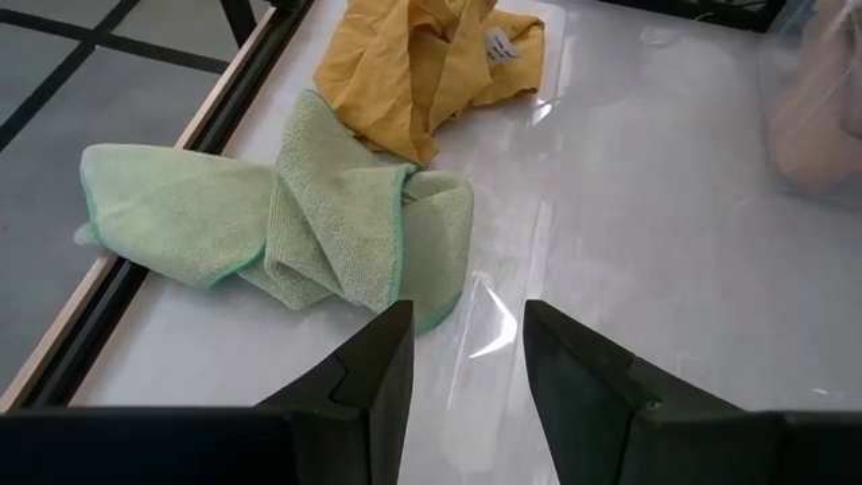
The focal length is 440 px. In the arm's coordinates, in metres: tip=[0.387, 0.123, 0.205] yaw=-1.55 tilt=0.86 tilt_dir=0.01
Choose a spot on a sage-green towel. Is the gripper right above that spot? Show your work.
Sage-green towel: pixel (337, 222)
Where the gripper would land: (448, 428)
Gap right in the picture ≈ -0.075 m
Gap up in the picture ≈ 0.122 m
Picture right, in the arm's axes = (cos(yaw), sin(yaw)) = (cos(-1.55), sin(-1.55)) = (0.021, -1.000)
Picture up, in the arm's axes = (-sin(yaw), cos(yaw)) = (1.000, 0.021)
Move = gap right × picture right + gap up × picture up = -0.075 × (0.021, -1.000) + 0.122 × (1.000, 0.021) = (0.120, 0.078) m
Target = tip + move = (0.387, 0.123) + (0.120, 0.078) = (0.507, 0.201) m
Distance to move = √(0.120² + 0.078²) = 0.143 m
Lined up (within 0.02 m)? 0.143 ≥ 0.02, so no
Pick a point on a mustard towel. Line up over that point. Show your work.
Mustard towel: pixel (408, 72)
Where the gripper would land: (448, 428)
Gap right in the picture ≈ -0.031 m
Gap up in the picture ≈ 0.264 m
Picture right, in the arm's axes = (cos(yaw), sin(yaw)) = (cos(-1.55), sin(-1.55)) = (0.021, -1.000)
Picture up, in the arm's axes = (-sin(yaw), cos(yaw)) = (1.000, 0.021)
Move = gap right × picture right + gap up × picture up = -0.031 × (0.021, -1.000) + 0.264 × (1.000, 0.021) = (0.263, 0.037) m
Target = tip + move = (0.387, 0.123) + (0.263, 0.037) = (0.650, 0.160) m
Distance to move = √(0.263² + 0.037²) = 0.266 m
Already lined up (within 0.02 m)? 0.266 ≥ 0.02, so no
